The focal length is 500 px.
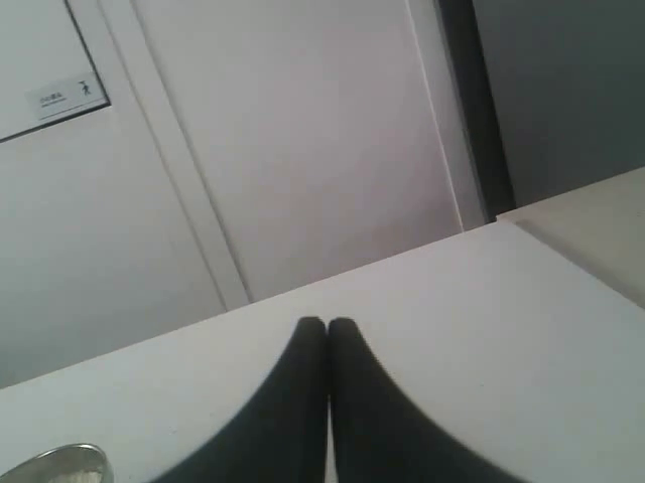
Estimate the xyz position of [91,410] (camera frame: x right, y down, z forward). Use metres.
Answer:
(-0.282, 0.234, 0.617)

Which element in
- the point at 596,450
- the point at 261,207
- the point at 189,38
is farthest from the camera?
the point at 261,207

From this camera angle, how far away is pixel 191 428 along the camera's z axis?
506 mm

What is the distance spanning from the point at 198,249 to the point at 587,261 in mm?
775

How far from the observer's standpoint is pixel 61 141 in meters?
1.024

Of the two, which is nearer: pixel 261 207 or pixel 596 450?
pixel 596 450

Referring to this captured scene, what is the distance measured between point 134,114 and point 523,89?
0.732 meters

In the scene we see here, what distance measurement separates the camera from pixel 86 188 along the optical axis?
1.057 metres

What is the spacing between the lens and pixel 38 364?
1193 mm

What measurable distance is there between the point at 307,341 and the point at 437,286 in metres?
0.540

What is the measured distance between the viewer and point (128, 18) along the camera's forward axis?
3.070ft

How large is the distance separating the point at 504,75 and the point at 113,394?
0.782 metres

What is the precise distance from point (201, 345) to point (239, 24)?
1.990 ft

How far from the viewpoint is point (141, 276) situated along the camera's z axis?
3.691ft

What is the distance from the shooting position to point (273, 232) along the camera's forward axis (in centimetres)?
108.7

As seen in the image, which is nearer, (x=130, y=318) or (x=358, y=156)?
(x=358, y=156)

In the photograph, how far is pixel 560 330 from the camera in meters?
0.463

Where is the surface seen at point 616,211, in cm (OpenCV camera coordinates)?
(39.1, -1.1, 66.5)

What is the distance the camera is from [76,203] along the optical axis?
1.068 metres

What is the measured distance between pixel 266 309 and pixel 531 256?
14.28 inches

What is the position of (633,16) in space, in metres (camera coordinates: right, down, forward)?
(0.403, -0.263, 0.645)

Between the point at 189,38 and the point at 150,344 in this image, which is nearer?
the point at 150,344

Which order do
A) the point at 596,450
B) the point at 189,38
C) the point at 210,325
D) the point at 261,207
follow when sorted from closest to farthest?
the point at 596,450, the point at 210,325, the point at 189,38, the point at 261,207
